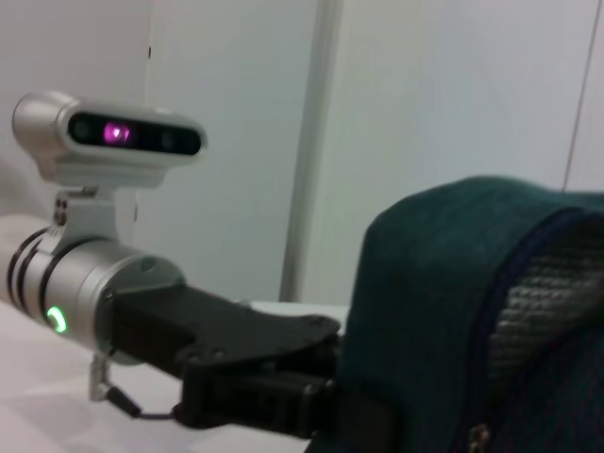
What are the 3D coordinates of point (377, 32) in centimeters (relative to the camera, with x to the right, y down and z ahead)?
(11.3, -32.2, 94.5)

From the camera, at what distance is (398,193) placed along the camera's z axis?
0.873 metres

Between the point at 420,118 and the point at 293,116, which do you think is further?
the point at 293,116

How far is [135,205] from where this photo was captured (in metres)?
1.092

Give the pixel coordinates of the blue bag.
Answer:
(444, 283)

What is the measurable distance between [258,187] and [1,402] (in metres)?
0.761

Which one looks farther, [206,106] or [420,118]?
[206,106]

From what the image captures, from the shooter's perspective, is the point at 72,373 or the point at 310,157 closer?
the point at 72,373

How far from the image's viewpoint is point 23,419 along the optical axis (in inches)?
15.25

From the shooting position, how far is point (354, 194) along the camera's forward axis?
1.001m

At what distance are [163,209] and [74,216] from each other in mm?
822

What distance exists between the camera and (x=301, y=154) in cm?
113.9

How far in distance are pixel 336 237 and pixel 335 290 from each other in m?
0.099

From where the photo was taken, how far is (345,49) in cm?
104.2

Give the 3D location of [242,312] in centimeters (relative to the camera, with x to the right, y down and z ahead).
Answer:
(-2.9, 3.7, 25.3)

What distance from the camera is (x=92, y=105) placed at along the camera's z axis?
26.8cm

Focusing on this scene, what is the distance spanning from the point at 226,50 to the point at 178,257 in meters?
0.405

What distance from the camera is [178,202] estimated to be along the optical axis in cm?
110.3
